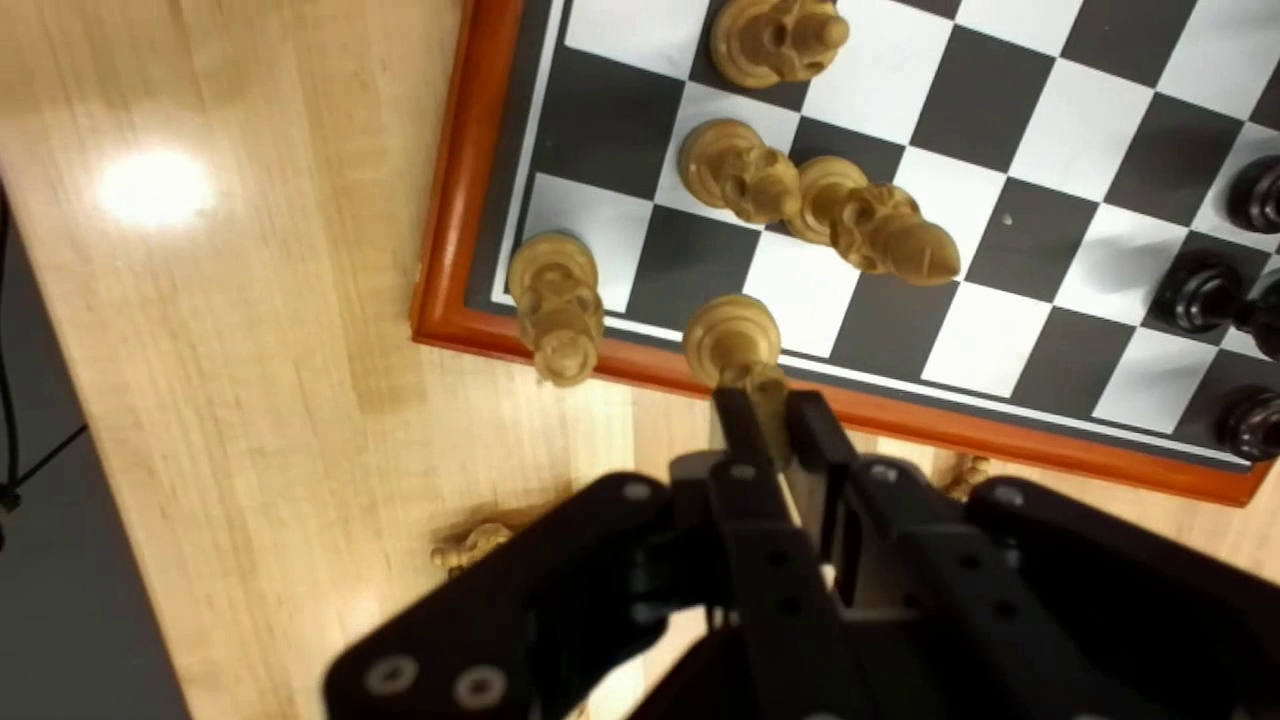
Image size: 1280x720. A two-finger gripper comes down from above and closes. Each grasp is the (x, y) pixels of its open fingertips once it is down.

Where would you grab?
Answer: [[801, 192], [967, 275]]

